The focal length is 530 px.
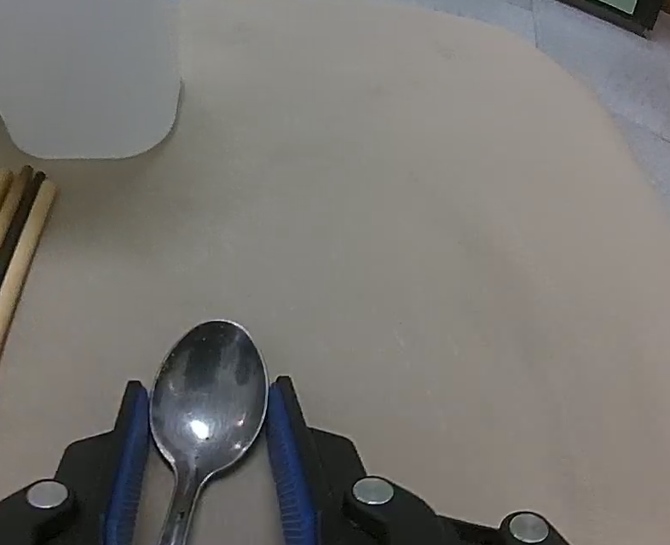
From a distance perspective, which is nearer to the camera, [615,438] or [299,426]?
[299,426]

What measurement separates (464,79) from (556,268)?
0.104 meters

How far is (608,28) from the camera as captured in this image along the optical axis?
1.506 m

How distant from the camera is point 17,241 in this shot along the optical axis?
144mm

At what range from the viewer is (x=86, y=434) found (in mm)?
115

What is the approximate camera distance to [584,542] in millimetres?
116

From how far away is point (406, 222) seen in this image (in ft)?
0.555

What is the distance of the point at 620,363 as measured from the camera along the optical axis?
0.490 feet

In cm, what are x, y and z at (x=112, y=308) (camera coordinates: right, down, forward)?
(-6.2, 1.0, 13.7)

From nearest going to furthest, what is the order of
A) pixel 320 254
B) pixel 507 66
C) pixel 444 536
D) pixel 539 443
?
pixel 444 536 → pixel 539 443 → pixel 320 254 → pixel 507 66

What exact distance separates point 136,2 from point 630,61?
1726 millimetres

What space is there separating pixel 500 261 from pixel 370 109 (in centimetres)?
8.0

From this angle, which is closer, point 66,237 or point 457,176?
point 66,237

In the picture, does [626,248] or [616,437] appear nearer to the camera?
[616,437]

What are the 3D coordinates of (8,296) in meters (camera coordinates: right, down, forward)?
(-0.095, 0.008, 0.132)

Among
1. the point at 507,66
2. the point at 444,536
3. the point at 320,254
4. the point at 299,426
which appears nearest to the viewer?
the point at 444,536

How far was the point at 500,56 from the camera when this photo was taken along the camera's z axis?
24.4 centimetres

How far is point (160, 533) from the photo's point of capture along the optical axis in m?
0.105

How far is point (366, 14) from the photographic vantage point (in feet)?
0.820

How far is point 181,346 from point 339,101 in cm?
12.1

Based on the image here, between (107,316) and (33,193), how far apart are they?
60mm

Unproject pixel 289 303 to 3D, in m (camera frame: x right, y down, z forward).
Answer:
(-0.013, 0.009, 0.146)

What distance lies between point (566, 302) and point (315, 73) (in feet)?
0.444
